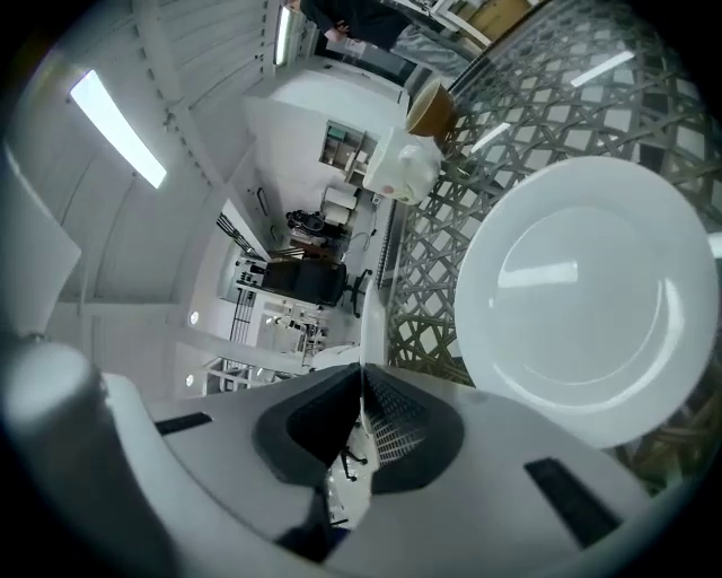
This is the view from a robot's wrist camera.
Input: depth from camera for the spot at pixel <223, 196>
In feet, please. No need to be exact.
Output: 7ft.
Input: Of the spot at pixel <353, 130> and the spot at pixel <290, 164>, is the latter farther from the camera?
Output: Yes.
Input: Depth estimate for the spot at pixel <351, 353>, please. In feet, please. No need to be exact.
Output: 4ft.
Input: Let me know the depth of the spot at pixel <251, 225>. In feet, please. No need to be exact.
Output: 12ft.
